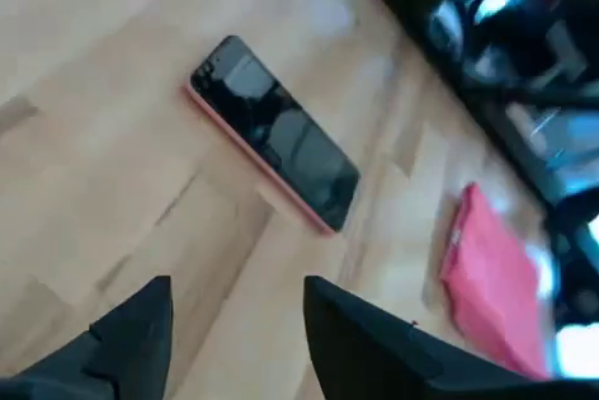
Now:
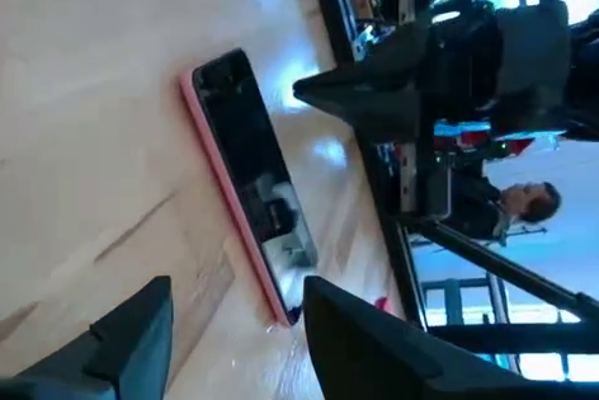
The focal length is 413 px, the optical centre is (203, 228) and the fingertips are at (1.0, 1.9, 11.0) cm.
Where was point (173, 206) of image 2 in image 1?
[203, 175]
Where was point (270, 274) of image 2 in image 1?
[306, 201]
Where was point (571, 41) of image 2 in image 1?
out of view
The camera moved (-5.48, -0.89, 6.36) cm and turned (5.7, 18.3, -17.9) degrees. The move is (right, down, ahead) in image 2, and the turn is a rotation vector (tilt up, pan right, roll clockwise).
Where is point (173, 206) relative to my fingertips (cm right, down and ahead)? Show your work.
In image 1: (203, 175)
Lens distortion: small
Corrected for the turn = (203, 175) rotated by (-5.7, -18.3, 17.9) degrees = (80, 196)
Shift in x = 80 - 173 = -93 px
Pixels from centre = 80 - 203 = -123 px
Depth = (focal length * move right - pixels from centre * move ahead) / shift = (413 * (-5.48) - (-123) * 6.36) / (-93) = (-2263.24 - (-782.28)) / (-93) = -1480.96 / (-93) = 15.9 cm
Right of the camera = (x - centre x) * depth / focal length = (173 - 203) * 15.9 / 413 = -1.2 cm
Down from the camera = (y - centre y) * depth / focal length = (206 - 228) * 15.9 / 413 = -0.8 cm
From the fingertips = (right, down, depth) - fingertips = (-1.2, -0.8, 15.9) - (1.0, 1.9, 11.0) = (-2.2, -2.7, 4.9) cm
Would closing now pinch that exact spot? no
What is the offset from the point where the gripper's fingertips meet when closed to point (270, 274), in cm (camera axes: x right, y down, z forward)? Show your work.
In image 1: (306, 201)
Lens distortion: small
Corrected for the turn = (306, 201) rotated by (-5.7, -18.3, 17.9) degrees = (171, 254)
Shift in x = 171 - 270 = -99 px
Pixels from centre = 171 - 203 = -32 px
Depth = (focal length * move right - pixels from centre * move ahead) / shift = (413 * (-5.48) - (-32) * 6.36) / (-99) = (-2263.24 - (-203.52)) / (-99) = -2059.72 / (-99) = 20.8 cm
Right of the camera = (x - centre x) * depth / focal length = (270 - 203) * 20.8 / 413 = 3.4 cm
Down from the camera = (y - centre y) * depth / focal length = (274 - 228) * 20.8 / 413 = 2.3 cm
From the fingertips = (right, down, depth) - fingertips = (3.4, 2.3, 20.8) - (1.0, 1.9, 11.0) = (2.4, 0.4, 9.8) cm
Would closing now pinch that exact spot? no
